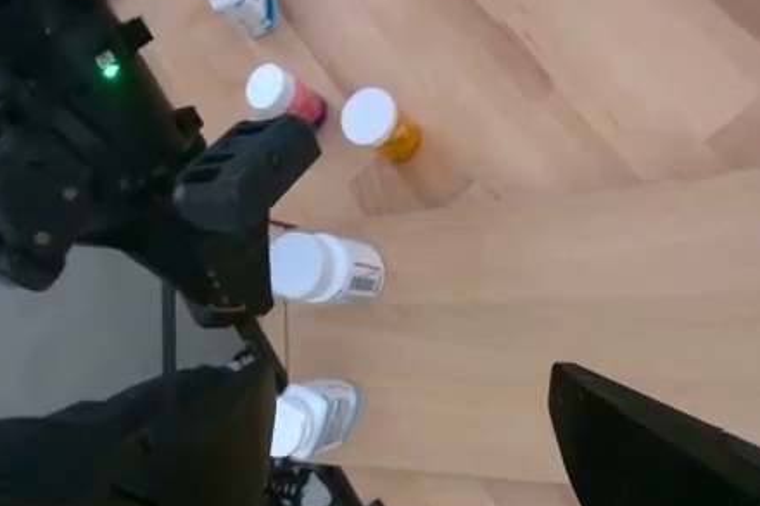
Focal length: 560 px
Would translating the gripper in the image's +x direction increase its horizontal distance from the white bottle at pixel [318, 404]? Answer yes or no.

yes

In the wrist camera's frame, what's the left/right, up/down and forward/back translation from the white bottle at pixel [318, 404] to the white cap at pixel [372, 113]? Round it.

right by 4 centimeters, up by 21 centimeters and forward by 4 centimeters

